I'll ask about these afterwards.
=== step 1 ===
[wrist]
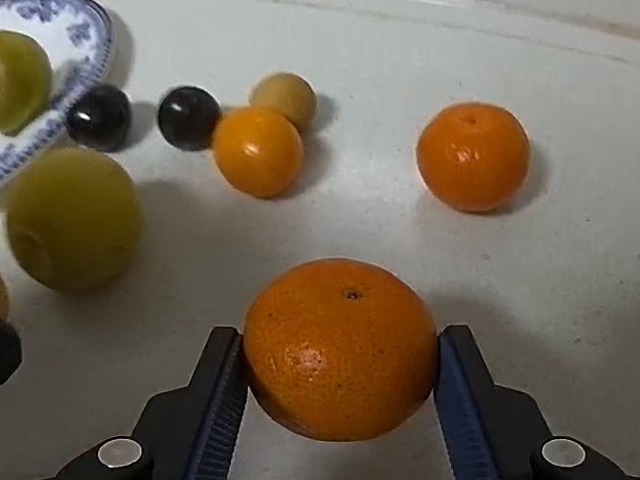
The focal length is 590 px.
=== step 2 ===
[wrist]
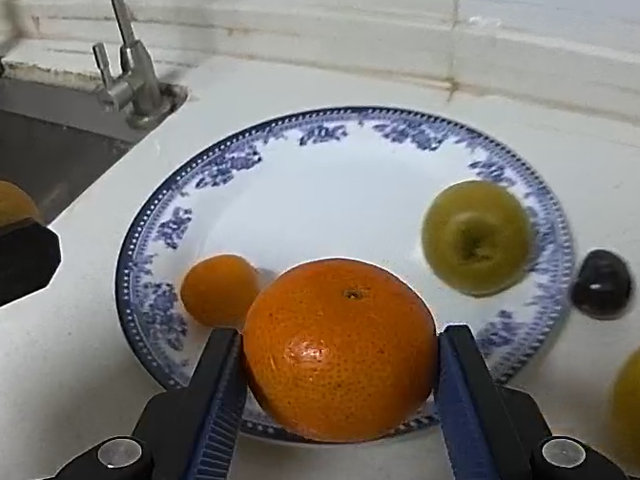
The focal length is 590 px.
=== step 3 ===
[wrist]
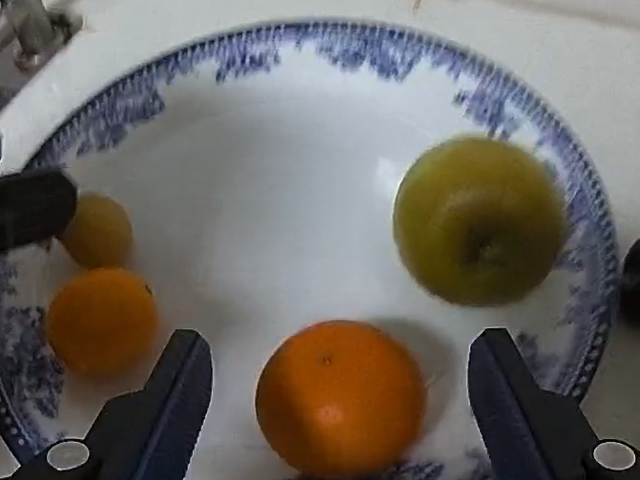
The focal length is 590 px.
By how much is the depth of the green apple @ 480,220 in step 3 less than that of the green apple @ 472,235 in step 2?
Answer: 9.0cm
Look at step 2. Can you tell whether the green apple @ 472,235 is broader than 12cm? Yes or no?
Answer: no
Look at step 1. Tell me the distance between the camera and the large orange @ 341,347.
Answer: about 10.3cm
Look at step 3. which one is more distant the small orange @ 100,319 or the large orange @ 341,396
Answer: the small orange
